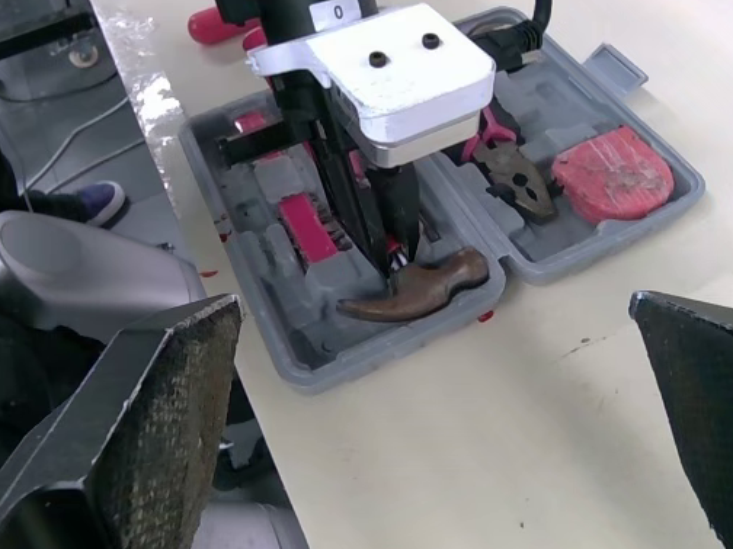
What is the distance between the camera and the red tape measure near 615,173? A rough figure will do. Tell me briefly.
The camera is 31 centimeters from the red tape measure near 615,173.
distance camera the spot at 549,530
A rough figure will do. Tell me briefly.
Maybe 23 centimeters.
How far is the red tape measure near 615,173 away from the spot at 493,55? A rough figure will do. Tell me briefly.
Approximately 14 centimeters.
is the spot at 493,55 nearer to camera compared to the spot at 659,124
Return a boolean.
True
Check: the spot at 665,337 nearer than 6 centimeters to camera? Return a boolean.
False
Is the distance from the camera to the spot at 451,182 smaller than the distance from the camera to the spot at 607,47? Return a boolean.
True
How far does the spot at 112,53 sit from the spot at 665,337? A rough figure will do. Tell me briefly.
~45 centimeters
